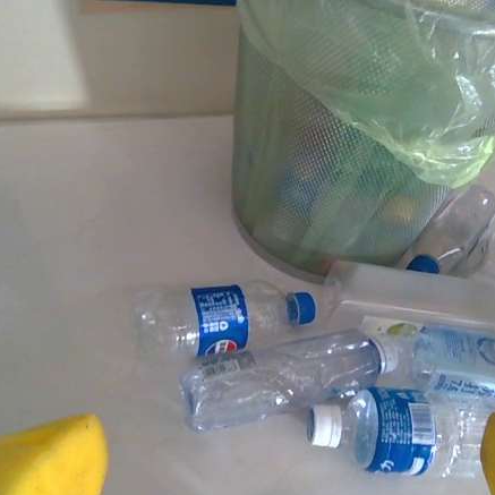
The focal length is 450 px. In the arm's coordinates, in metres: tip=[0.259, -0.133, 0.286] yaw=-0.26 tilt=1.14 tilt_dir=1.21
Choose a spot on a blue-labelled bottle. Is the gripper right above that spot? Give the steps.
Blue-labelled bottle: at (399, 431)
Where the gripper would land: below the image
Gap right in the image ~ 0.123 m
Gap up in the image ~ 0.080 m
Image right, in the arm's axes = (cos(yaw), sin(yaw)) = (cos(-0.26), sin(-0.26)) = (0.966, -0.257)
Image up, in the arm's axes = (-sin(yaw), cos(yaw)) = (0.257, 0.966)
Move = gap right * image right + gap up * image up = 0.123 * (0.966, -0.257) + 0.080 * (0.257, 0.966) = (0.139, 0.046) m
New position = tip + move = (0.259, -0.133) + (0.139, 0.046) = (0.398, -0.087) m
Distance to move = sqrt(0.139**2 + 0.046**2) = 0.146 m
Lined up (within 0.02 m)? 0.146 >= 0.02, so no
